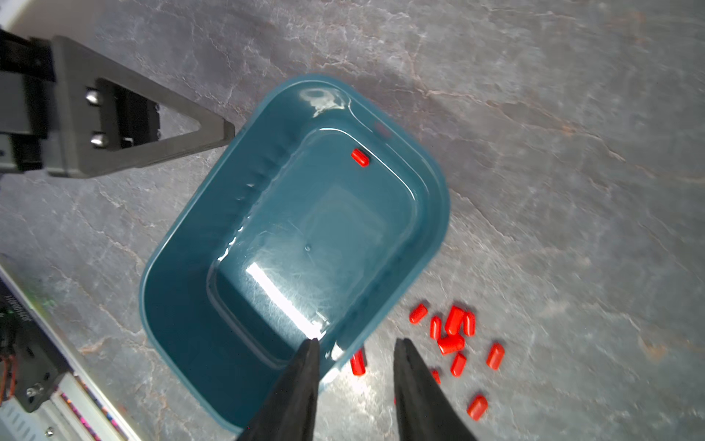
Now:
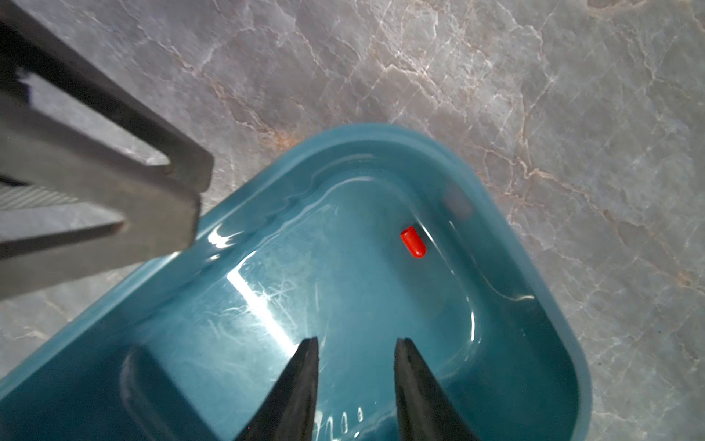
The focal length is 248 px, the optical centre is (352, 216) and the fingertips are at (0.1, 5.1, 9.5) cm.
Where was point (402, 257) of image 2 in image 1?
[356, 170]
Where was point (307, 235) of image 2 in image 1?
[296, 173]
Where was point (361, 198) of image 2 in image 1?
[323, 141]
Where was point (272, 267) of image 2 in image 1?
[280, 198]
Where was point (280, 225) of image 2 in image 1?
[279, 170]
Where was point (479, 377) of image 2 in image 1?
[422, 232]
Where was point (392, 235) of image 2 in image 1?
[346, 157]
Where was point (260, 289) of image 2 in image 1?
[277, 214]
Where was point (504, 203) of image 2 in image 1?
[415, 118]
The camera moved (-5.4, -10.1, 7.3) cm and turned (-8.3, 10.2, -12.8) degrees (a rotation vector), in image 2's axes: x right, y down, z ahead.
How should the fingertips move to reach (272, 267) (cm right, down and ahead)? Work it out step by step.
In image 1: (280, 198)
Lens distortion: small
With the camera's turn undone = (280, 198) rotated by (8.3, -10.2, 12.8) degrees = (237, 136)
Disparity in y = 136 - 267 = -131 px
Pixels from centre = 136 - 216 = -80 px
Depth = (focal length * move down - pixels from centre * move ahead) / disparity = (248 * (-10.1) - (-80) * 7.3) / (-131) = (-2504.8 - (-584)) / (-131) = -1920.8 / (-131) = 14.7 cm
Right of the camera: about -4.8 cm
Down from the camera: about 2.8 cm
Offset = (right, down, depth) - fingertips = (-4.8, 2.8, 14.7) - (0.1, 5.1, 9.5) = (-4.9, -2.3, 5.2) cm
Would the fingertips close on that exact spot? no
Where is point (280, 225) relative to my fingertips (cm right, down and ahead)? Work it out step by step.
In image 1: (279, 170)
Lens distortion: small
With the camera's turn undone = (279, 170) rotated by (8.3, -10.2, 12.8) degrees = (242, 105)
Disparity in y = 105 - 225 = -120 px
Pixels from centre = 105 - 216 = -111 px
Depth = (focal length * move down - pixels from centre * move ahead) / disparity = (248 * (-10.1) - (-111) * 7.3) / (-120) = (-2504.8 - (-810.3)) / (-120) = -1694.5 / (-120) = 14.1 cm
Right of the camera = (x - centre x) * depth / focal length = (280 - 352) * 14.1 / 248 = -4.1 cm
Down from the camera = (y - centre y) * depth / focal length = (225 - 216) * 14.1 / 248 = 0.5 cm
Offset = (right, down, depth) - fingertips = (-4.1, 0.5, 14.1) - (0.1, 5.1, 9.5) = (-4.2, -4.6, 4.6) cm
Would the fingertips close on that exact spot? no
